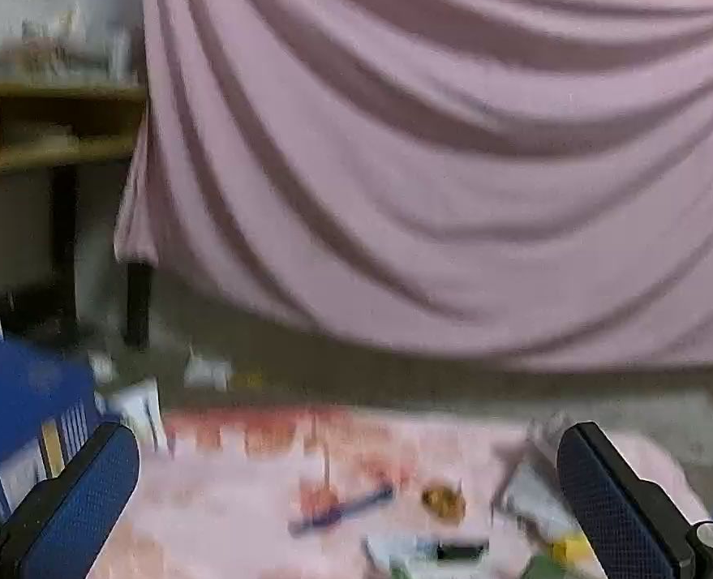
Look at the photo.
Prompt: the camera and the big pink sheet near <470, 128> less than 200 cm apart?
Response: yep

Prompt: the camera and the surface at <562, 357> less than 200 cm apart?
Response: yep

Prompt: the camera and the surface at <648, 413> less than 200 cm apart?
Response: yep

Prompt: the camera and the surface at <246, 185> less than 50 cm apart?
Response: nope

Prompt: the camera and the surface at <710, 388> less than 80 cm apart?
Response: nope

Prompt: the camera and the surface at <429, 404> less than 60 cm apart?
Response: nope

